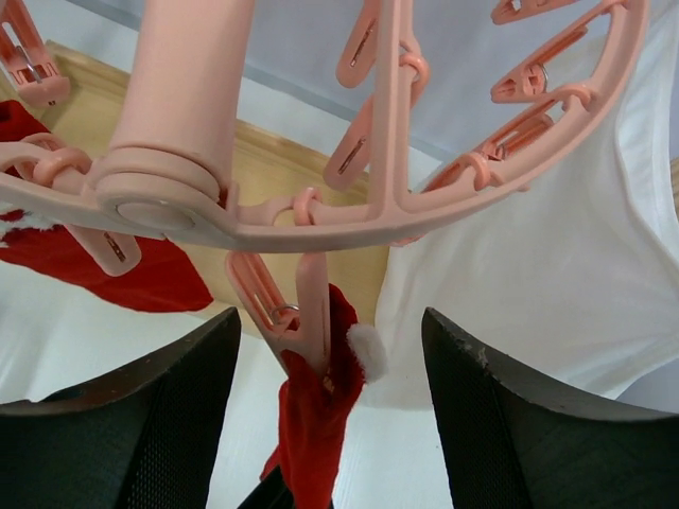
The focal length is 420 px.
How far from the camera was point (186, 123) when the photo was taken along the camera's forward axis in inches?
2.84

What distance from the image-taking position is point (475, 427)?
9.2 centimetres

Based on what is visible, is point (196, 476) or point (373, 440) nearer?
point (196, 476)

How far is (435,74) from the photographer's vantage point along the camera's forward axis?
0.547 meters

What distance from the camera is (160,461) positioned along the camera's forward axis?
8.0 centimetres

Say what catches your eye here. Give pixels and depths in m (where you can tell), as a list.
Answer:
- clip (308, 306): 0.105 m
- round pink hanger (396, 202)

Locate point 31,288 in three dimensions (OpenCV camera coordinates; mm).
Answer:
(-327, 33, 436)

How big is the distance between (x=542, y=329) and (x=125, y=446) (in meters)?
0.235

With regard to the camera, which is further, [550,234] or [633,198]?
[550,234]

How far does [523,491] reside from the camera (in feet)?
0.229

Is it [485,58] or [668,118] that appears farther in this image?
[485,58]

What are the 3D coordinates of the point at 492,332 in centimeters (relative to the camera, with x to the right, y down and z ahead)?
(10.7, 5.2, 29.0)

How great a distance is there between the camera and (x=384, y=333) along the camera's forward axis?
494 millimetres

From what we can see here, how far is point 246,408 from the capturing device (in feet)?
1.512

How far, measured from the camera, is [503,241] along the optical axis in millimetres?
321

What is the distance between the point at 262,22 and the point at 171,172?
565mm

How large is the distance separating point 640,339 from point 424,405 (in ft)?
0.628

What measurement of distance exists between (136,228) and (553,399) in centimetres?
8.4
